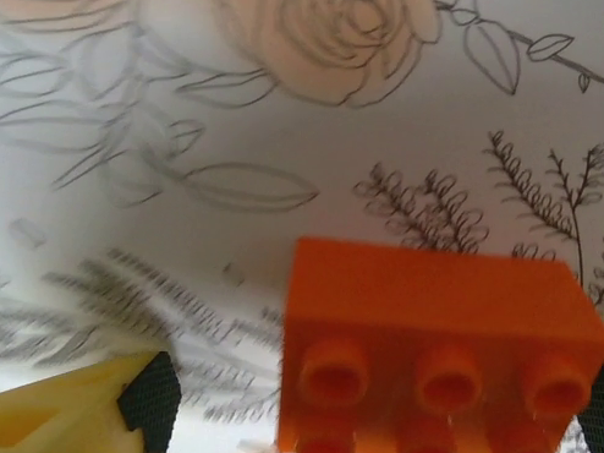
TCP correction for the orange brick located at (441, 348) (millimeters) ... 9 to the right, 23 up
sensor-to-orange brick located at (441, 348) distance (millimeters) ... 67
